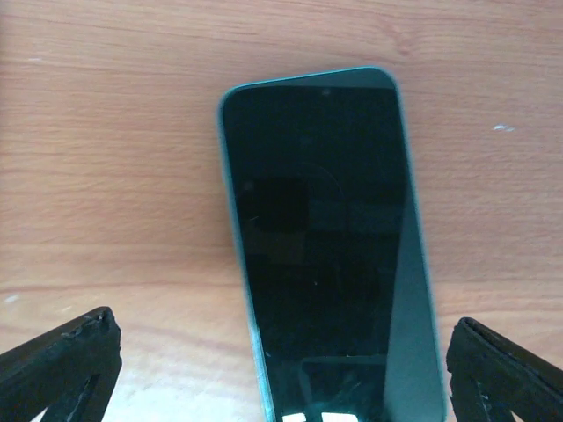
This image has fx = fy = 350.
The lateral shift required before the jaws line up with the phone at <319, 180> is 13 mm right.
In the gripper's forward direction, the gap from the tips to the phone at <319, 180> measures 58 mm.
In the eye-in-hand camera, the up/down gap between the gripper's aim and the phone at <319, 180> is 19 mm up.
